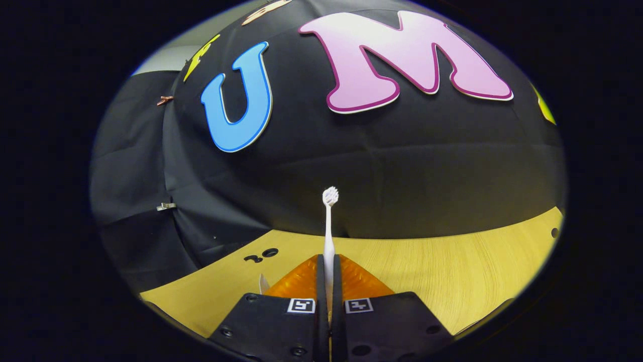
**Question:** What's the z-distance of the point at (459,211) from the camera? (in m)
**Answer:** 0.238 m

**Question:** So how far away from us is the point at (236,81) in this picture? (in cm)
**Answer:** 28.4 cm

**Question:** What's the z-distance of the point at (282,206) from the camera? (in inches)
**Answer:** 17.8 in

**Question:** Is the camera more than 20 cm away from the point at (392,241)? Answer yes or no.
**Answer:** Yes

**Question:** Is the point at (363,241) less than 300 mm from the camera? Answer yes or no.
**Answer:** No

